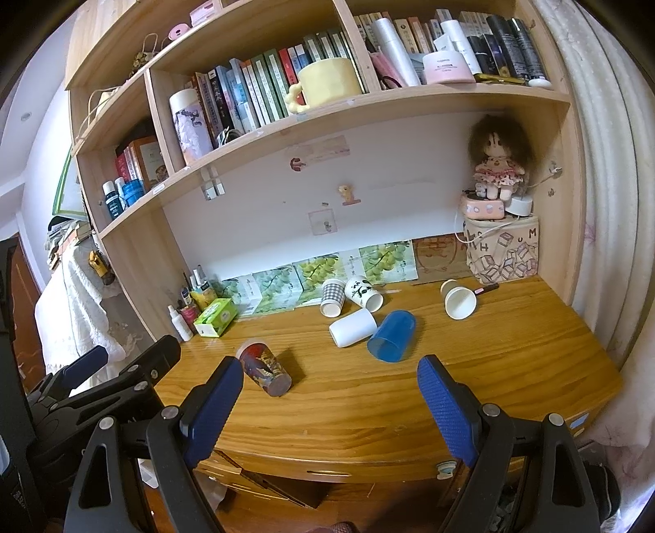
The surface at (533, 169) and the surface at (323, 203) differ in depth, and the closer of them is the surface at (533, 169).
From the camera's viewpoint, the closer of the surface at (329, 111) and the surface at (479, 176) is the surface at (329, 111).
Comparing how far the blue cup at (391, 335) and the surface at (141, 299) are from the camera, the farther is the surface at (141, 299).
